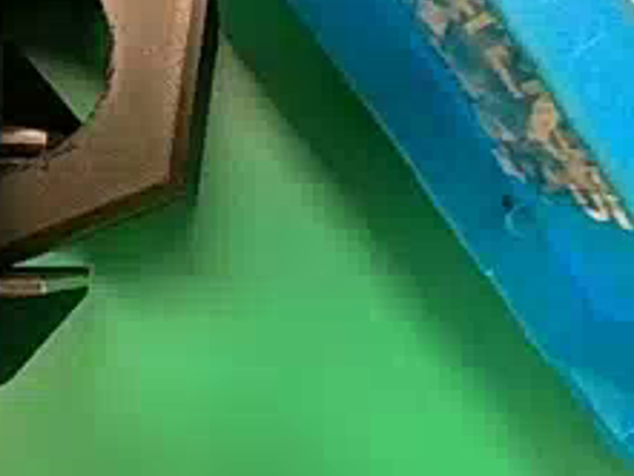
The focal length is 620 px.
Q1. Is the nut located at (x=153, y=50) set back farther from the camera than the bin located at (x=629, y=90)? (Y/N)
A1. Y

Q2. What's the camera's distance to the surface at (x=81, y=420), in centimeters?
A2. roughly 19.4 cm

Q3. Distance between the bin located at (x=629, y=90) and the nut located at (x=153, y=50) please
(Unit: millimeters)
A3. roughly 92 mm

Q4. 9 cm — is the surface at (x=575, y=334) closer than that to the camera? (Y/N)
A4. N

